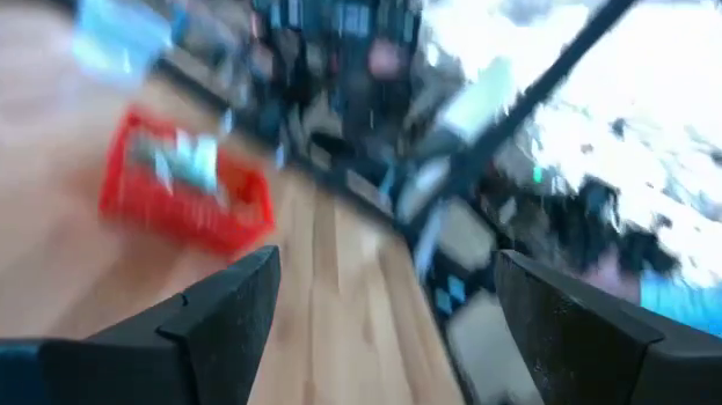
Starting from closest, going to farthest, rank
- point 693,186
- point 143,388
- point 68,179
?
point 143,388
point 68,179
point 693,186

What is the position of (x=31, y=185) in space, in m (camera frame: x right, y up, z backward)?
(-0.274, 0.014, -0.308)

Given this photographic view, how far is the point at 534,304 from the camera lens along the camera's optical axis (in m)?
0.09

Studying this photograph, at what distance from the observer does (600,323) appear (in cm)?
6.8

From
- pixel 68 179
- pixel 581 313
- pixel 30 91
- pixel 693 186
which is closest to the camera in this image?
pixel 581 313

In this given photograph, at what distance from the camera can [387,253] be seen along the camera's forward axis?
761mm

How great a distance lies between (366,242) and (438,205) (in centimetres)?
16.8

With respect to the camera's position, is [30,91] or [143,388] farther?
[30,91]

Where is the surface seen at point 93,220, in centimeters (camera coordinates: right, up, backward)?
(-23.3, -1.6, -32.2)

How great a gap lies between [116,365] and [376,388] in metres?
0.39

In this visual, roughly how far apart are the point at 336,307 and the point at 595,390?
0.42 metres

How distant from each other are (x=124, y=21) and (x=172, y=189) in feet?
1.18

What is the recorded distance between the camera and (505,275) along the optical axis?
10.2cm

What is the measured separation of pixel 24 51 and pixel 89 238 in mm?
338

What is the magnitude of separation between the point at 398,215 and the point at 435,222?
0.09 meters

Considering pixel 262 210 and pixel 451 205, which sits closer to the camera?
pixel 262 210

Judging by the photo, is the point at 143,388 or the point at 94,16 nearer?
the point at 143,388

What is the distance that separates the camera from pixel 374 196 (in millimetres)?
832

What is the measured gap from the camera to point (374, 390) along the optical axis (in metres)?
0.39

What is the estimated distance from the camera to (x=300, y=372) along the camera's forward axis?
33.9 centimetres

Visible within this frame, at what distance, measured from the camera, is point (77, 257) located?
0.28 m

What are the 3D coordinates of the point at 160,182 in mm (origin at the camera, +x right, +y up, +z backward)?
(-184, 19, -343)

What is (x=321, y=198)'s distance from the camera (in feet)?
2.51
